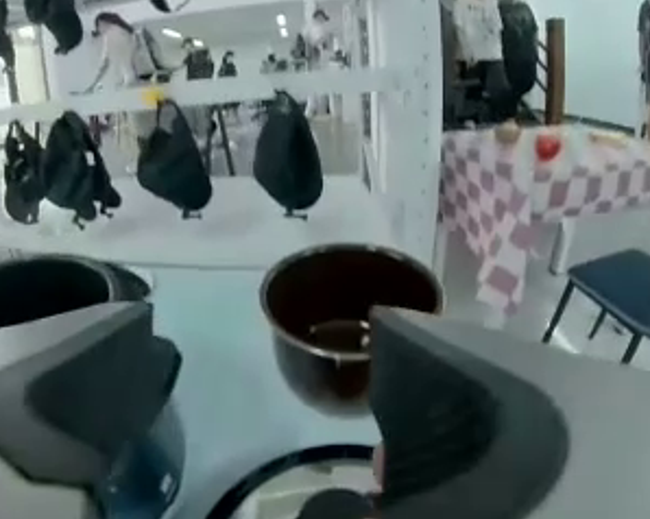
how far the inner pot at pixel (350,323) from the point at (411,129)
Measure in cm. 43.2 cm
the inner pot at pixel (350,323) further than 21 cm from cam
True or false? true
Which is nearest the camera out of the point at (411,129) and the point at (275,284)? the point at (275,284)
